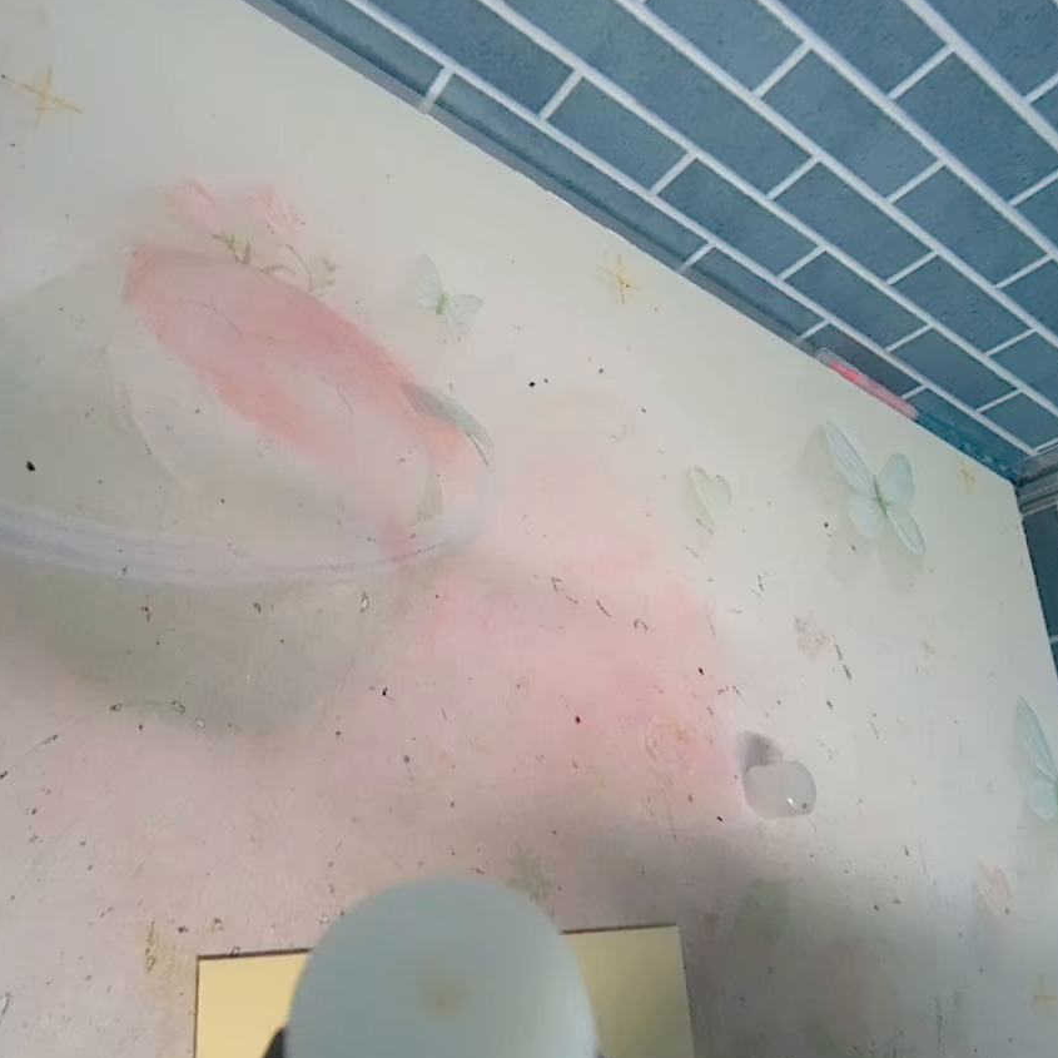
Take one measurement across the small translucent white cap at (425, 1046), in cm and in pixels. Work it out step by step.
True size ≈ 2.3 cm
Opposite edges: (286, 1046), (596, 1046)
Size in pixels = 596 − 286 = 310 px
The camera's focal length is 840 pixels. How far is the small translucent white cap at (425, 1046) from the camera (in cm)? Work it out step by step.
Depth = focal length × true size / size in pixels = 840 × 2.3 / 310 = 6.2 cm
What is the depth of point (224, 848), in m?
0.294
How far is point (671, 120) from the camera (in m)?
0.512
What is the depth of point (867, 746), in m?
0.507
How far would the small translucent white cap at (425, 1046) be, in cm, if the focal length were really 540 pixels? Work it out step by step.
Depth = focal length × true size / size in pixels = 540 × 2.3 / 310 = 4.0 cm
